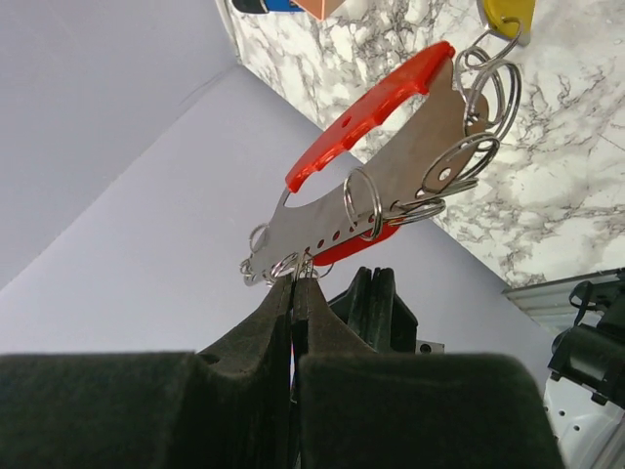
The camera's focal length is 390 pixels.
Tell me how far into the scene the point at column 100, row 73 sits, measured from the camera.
60.8 centimeters
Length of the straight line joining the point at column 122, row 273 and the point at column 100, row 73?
36.5 centimeters
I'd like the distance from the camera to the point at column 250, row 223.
77.9 centimeters
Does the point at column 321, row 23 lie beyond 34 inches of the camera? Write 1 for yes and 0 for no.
0
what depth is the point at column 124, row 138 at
74.7 centimeters
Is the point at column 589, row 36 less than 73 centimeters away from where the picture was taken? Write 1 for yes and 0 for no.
1
